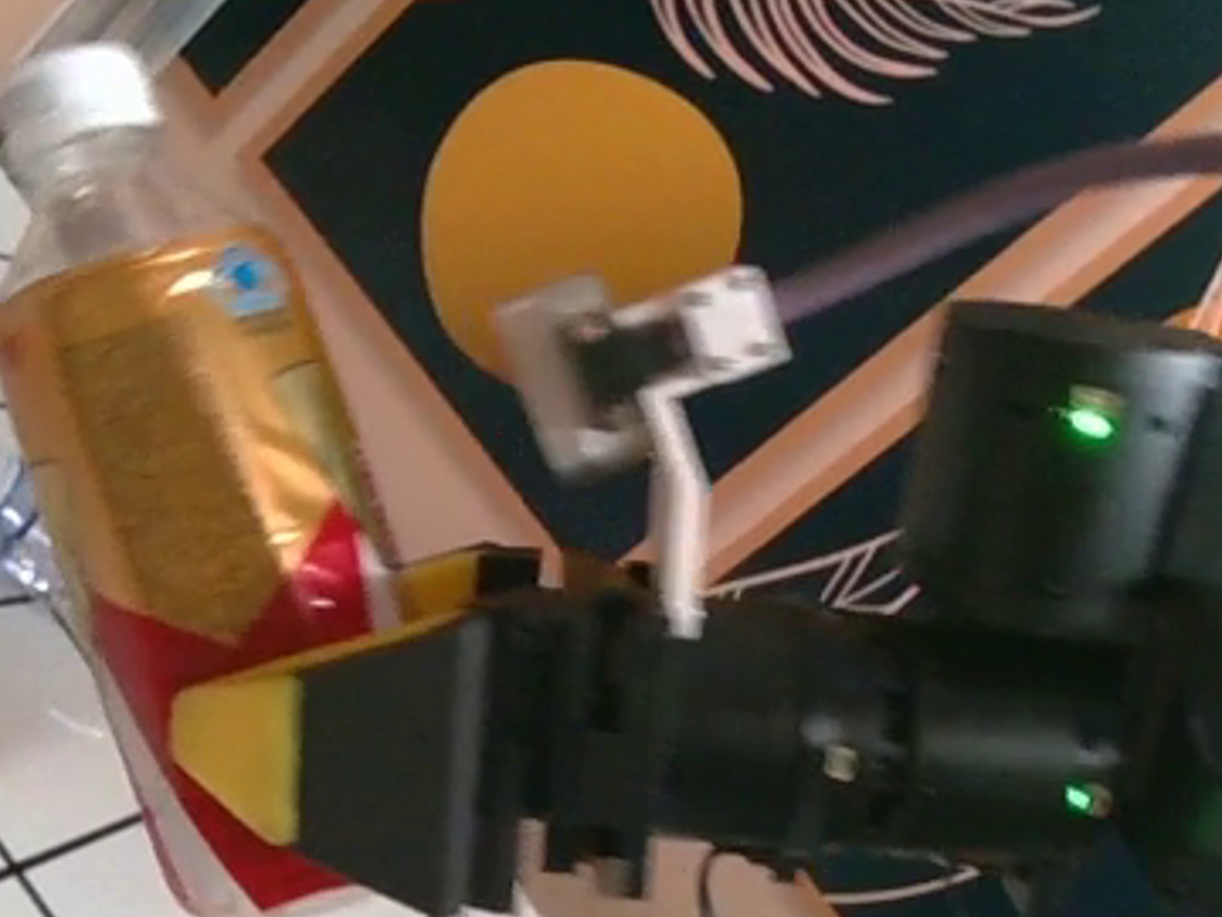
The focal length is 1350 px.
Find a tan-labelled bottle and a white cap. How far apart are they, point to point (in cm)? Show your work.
Tan-labelled bottle: at (181, 426), depth ≈ 26.6 cm
White cap: at (69, 93), depth ≈ 26.2 cm
Offset in the image plane ≈ 6.8 cm
Depth offset = 26.6 − 26.2 = 0.4 cm
Distance = √(offset in the image plane² + depth offset²) = √(6.8² + 0.4²) = 6.8 cm
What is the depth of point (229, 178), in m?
0.764
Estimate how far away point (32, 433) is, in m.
0.269
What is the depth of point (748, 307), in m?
0.265
